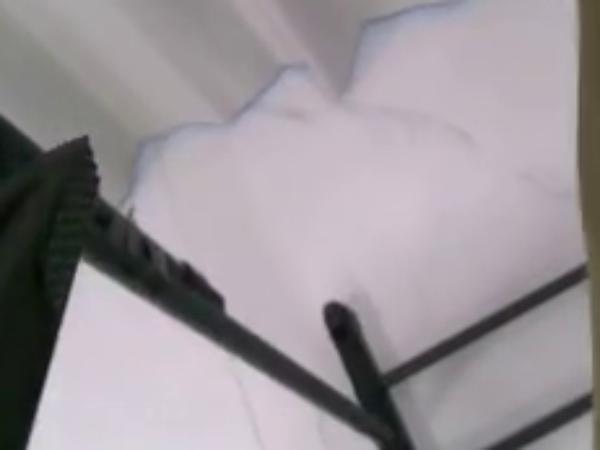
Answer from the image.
**Question:** Tell me how far into the scene the surface at <562, 238> sits, measured from the camera. Reply in plain English.
**Answer:** Looks like 106.1 cm.

**Question:** quick q: the surface at <196, 256> farther from cam than the surface at <268, 357>? Write 1 for yes and 0 for no.
**Answer:** 1

**Question:** I'd like the distance from the camera to the surface at <242, 185>. Reply in plain English.
**Answer:** Roughly 129.2 cm.

**Question:** Tell me the distance between the camera and the surface at <409, 427>. Reply in plain English.
**Answer:** That's 104.2 cm.

